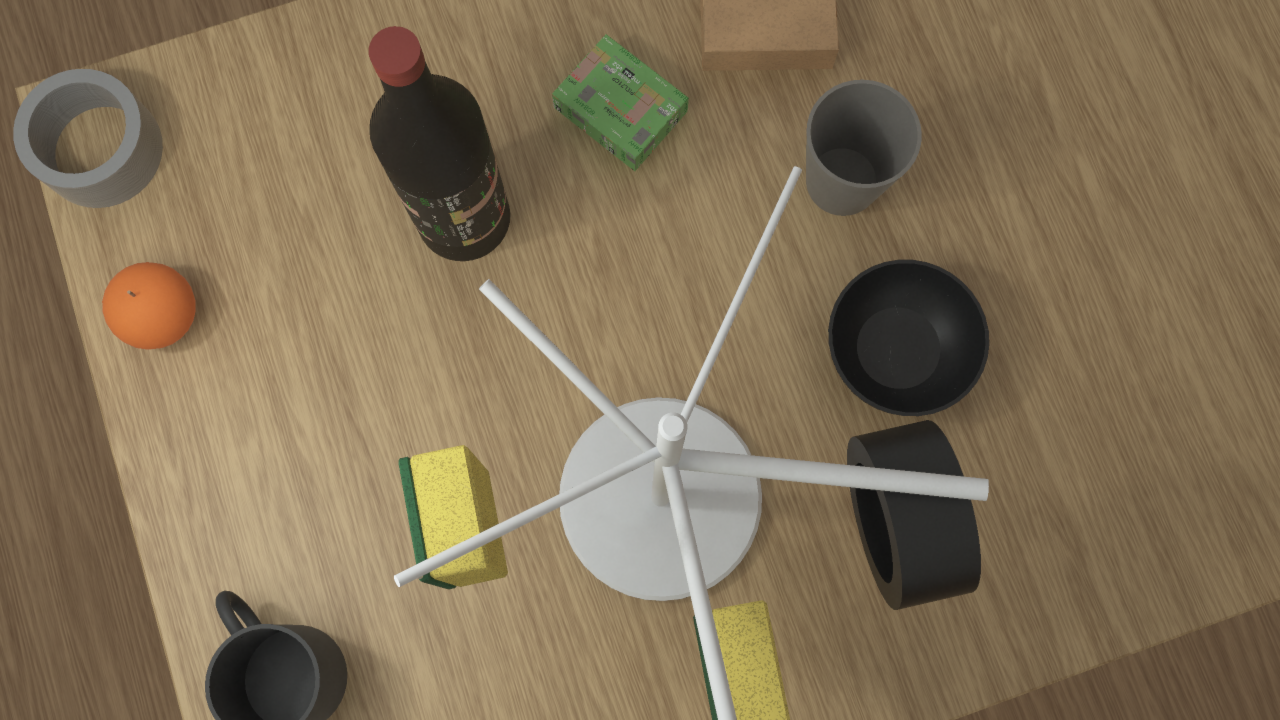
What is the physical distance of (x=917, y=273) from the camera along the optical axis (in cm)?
99.3

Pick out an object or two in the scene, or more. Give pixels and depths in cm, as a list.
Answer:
- sponge (451, 514): 66.0 cm
- bottle (436, 151): 82.4 cm

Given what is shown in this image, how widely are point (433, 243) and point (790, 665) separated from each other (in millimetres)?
422

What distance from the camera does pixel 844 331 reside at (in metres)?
0.999

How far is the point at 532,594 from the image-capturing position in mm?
971

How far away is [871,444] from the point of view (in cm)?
77.0

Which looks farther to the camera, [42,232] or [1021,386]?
[42,232]

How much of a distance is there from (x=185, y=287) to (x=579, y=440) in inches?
12.74

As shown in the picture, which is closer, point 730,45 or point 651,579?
point 651,579

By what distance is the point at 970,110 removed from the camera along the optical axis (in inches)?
41.49

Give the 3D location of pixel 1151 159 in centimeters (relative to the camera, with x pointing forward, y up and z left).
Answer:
(104.5, 16.4, -41.8)

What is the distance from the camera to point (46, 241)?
5.852ft

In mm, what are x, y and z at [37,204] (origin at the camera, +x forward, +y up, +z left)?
(1795, 218, 845)

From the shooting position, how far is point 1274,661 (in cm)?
166.9

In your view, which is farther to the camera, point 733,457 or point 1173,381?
point 1173,381

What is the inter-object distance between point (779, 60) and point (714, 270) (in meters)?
0.182

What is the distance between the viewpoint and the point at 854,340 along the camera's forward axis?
1006 millimetres

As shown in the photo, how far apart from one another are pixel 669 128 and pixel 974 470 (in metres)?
0.364
